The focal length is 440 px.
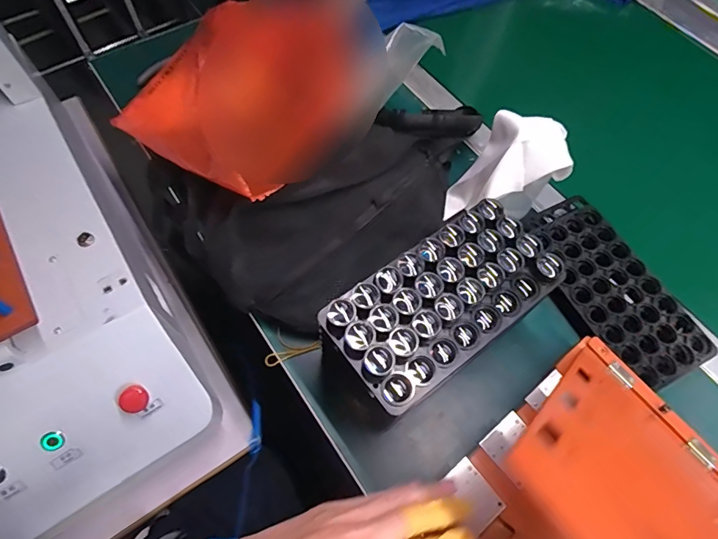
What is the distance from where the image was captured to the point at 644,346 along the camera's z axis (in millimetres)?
442

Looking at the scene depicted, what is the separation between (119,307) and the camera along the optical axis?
480mm

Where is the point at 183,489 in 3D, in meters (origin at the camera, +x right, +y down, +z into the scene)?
(-0.229, 0.288, 0.580)

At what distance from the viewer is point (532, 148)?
43.1cm

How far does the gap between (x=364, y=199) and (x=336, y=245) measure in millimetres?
62

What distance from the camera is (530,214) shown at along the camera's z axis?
0.518m

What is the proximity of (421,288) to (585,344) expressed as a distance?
0.186m

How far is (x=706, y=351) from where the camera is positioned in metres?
0.436

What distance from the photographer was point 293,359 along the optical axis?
447mm

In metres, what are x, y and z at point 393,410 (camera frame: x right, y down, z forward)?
(0.025, 0.105, 0.329)

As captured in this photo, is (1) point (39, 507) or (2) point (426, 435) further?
(1) point (39, 507)

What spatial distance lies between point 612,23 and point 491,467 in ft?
2.552

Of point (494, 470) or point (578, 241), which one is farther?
point (578, 241)

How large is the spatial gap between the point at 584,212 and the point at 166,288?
1.890 ft

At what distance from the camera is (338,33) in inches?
22.65

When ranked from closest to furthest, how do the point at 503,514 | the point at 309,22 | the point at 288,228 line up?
the point at 503,514, the point at 288,228, the point at 309,22

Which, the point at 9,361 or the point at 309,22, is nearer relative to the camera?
the point at 9,361

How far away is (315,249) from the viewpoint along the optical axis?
1.581 feet

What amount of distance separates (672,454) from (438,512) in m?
0.213

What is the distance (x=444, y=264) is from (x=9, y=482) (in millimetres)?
496

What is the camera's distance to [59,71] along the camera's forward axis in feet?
4.432

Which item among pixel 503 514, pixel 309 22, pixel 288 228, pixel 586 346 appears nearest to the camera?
pixel 503 514

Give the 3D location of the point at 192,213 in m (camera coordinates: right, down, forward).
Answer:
(-0.182, -0.062, 0.486)
